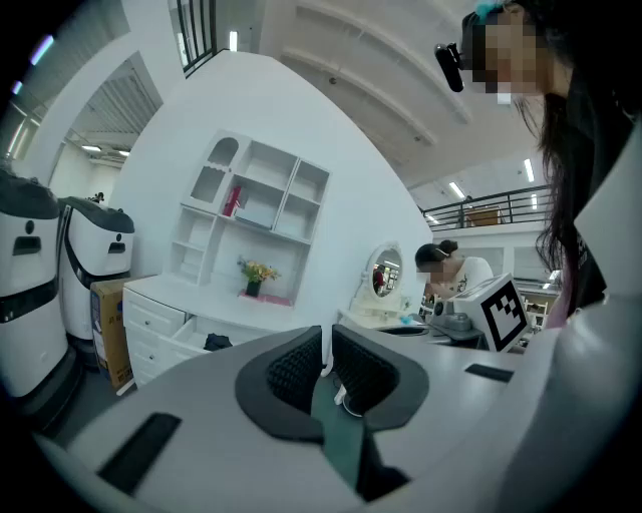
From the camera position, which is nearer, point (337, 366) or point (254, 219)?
point (337, 366)

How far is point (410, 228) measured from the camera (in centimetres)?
189.7

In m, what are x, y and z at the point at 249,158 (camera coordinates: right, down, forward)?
(-0.622, -0.799, 1.083)

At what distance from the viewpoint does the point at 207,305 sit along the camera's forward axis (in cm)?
67.1

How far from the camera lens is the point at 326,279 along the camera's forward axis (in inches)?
56.35

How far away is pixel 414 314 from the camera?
181.7cm

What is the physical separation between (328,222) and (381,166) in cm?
111.3

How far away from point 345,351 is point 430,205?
22.365 ft

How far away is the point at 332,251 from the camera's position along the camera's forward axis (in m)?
1.446

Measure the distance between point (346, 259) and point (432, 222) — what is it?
473.1 centimetres

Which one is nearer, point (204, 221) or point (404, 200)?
point (204, 221)

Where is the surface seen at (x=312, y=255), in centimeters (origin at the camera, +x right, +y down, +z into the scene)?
(-9.5, 2.6, 136.8)

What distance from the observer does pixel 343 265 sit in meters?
1.501

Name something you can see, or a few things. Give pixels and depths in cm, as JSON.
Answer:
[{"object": "umbrella", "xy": [216, 341], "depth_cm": 49.9}]

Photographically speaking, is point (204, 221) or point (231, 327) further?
point (204, 221)

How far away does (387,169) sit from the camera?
1.754 m

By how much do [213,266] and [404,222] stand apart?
217.3 centimetres

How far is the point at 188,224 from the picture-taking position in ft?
3.026
